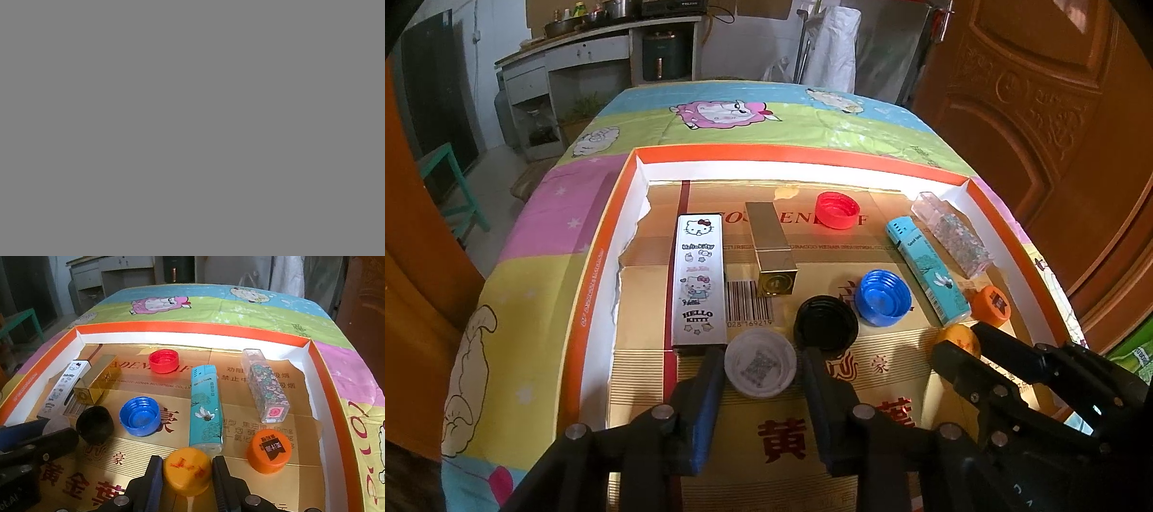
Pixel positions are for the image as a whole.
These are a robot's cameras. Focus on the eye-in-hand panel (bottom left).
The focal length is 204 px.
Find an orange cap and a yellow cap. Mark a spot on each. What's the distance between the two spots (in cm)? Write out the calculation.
Orange cap: pixel (269, 452), depth: about 12.1 cm
Yellow cap: pixel (188, 470), depth: about 11.2 cm
Offset across the image: about 5.2 cm
Depth offset = 12.1 - 11.2 = 0.9 cm
Distance = sqrt(offset across the image^2 + depth offset^2) = sqrt(5.2^2 + 0.9^2) = 5.3 cm
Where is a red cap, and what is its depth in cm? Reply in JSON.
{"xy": [164, 361], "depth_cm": 20.2}
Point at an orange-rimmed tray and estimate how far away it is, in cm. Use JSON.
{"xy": [330, 394], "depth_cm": 13.9}
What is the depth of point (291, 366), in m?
0.196
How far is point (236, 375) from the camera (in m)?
0.192
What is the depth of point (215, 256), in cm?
144.9
